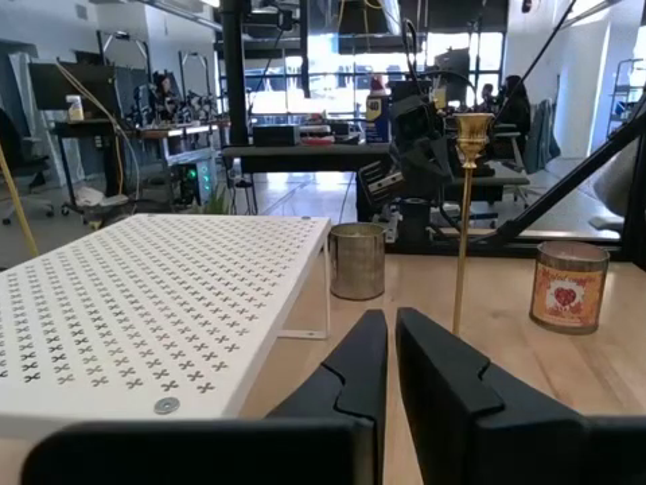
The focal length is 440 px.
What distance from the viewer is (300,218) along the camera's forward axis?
0.453 m

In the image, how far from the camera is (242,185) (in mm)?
1256

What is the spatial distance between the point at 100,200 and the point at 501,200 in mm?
3924

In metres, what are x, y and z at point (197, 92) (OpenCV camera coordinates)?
(-1.473, -1.764, 5.208)

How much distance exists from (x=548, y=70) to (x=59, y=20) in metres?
5.237

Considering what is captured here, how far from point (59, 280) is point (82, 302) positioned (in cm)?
5.1

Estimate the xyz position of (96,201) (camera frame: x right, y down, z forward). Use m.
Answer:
(-2.091, -0.379, 4.124)

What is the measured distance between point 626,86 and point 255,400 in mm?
5016

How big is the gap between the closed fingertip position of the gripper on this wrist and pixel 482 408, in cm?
5.1

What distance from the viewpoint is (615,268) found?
2.216 ft

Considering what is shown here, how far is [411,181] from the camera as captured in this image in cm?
55.9

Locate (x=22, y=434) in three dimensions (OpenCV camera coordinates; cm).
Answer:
(-11.6, 7.4, 17.2)

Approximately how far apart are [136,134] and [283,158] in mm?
3559

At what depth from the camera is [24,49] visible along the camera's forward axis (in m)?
4.776

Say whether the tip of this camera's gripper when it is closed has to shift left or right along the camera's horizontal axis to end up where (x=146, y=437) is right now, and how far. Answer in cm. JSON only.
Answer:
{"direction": "left", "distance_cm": 3.0}

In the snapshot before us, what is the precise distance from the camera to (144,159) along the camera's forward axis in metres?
4.487

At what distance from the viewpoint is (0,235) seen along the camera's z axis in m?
3.962

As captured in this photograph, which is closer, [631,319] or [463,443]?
[463,443]

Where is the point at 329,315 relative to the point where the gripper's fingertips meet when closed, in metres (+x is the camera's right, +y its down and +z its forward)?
(-0.008, 0.065, 0.396)

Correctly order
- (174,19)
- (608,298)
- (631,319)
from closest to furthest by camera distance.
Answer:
(631,319) → (608,298) → (174,19)

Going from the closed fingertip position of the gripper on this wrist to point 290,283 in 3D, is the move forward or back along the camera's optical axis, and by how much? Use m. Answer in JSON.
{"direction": "forward", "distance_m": 0.182}

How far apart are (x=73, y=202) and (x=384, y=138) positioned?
3.993 m

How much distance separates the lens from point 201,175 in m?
4.643

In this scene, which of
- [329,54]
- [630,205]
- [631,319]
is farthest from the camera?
[329,54]

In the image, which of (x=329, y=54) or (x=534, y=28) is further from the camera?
(x=534, y=28)

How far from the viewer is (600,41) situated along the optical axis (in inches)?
162.12

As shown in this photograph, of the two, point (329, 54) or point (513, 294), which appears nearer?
point (513, 294)
